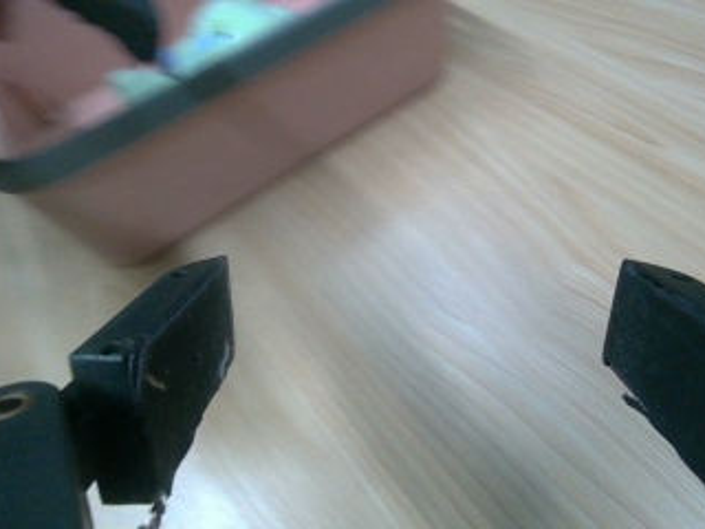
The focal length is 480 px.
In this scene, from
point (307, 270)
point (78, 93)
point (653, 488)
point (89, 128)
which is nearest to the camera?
point (653, 488)

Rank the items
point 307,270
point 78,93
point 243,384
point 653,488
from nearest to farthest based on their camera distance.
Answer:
point 653,488
point 243,384
point 307,270
point 78,93

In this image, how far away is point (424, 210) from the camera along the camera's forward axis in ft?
0.84

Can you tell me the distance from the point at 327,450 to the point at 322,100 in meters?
0.17

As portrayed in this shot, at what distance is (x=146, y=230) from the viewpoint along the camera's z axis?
0.813 feet

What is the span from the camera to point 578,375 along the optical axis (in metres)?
0.20

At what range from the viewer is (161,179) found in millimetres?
231

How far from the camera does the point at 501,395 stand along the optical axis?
0.650ft

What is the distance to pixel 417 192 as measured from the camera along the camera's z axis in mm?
264

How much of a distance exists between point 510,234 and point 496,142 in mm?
66

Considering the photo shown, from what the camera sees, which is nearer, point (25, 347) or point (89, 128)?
point (89, 128)

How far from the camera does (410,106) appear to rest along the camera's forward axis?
301mm

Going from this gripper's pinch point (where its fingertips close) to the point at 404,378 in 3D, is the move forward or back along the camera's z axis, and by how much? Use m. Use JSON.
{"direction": "forward", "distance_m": 0.097}

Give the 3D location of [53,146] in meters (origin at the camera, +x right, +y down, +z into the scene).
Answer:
(-0.117, -0.046, 0.192)

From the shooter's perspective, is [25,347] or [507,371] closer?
[507,371]

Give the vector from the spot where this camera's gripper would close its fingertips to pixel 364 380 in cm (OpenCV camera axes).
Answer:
(-0.8, 4.5, 10.0)

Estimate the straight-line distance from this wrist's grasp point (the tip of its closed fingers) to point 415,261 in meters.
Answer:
0.13

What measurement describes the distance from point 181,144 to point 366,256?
103mm

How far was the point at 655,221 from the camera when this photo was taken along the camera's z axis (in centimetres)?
23.0

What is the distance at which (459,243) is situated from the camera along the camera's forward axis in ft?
0.79

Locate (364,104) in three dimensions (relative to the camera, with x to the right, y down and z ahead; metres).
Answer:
(0.007, -0.093, 0.278)

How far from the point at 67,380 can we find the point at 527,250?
0.23 metres

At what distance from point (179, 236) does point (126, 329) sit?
207 millimetres

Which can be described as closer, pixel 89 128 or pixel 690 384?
pixel 690 384

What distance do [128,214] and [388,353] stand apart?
141 millimetres

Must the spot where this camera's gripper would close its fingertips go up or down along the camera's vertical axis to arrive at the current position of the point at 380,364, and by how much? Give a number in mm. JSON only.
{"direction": "down", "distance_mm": 38}

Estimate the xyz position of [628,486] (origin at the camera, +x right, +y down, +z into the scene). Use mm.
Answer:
(103, 82, 173)
